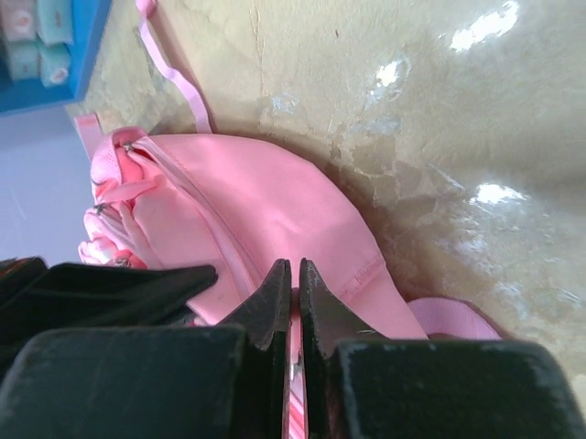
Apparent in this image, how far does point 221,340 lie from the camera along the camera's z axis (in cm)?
3.4

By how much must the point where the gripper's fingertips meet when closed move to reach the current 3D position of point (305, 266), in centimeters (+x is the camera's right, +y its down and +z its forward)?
(0.3, -0.3, -1.6)

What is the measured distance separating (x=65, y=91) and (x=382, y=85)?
45.6 cm

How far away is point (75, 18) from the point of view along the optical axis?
0.360 metres

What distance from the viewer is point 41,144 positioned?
562 mm

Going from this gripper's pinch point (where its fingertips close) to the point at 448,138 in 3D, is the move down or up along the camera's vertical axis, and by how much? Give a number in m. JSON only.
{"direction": "up", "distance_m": 0.056}

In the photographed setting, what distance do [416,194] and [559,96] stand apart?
72 mm

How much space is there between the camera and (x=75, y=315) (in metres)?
0.154

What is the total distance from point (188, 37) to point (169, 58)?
0.128 ft

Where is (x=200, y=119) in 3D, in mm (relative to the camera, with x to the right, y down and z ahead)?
(-80, -85, 288)

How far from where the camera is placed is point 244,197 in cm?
20.3

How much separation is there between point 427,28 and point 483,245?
98mm

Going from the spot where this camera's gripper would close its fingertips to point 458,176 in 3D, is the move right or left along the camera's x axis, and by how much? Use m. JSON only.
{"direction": "right", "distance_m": 0.073}

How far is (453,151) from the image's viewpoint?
0.522 feet

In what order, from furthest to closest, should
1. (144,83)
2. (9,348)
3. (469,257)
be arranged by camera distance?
1. (144,83)
2. (469,257)
3. (9,348)

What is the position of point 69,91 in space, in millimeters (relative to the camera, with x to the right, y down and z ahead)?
(-297, -173, 457)

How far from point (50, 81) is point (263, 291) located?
48.4cm

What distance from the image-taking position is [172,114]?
32.6 cm

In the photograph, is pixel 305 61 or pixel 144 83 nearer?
pixel 305 61

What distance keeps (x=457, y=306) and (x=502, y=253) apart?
1.64 inches

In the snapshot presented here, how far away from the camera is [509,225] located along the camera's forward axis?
0.509ft

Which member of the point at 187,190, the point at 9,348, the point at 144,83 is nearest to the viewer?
the point at 9,348

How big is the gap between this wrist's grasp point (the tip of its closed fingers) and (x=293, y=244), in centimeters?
3.6

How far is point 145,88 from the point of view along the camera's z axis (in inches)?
13.47

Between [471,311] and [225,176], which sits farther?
[225,176]

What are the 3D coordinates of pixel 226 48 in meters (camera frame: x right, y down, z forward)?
(-0.049, -0.117, 0.236)

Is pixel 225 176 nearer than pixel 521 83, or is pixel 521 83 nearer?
pixel 521 83
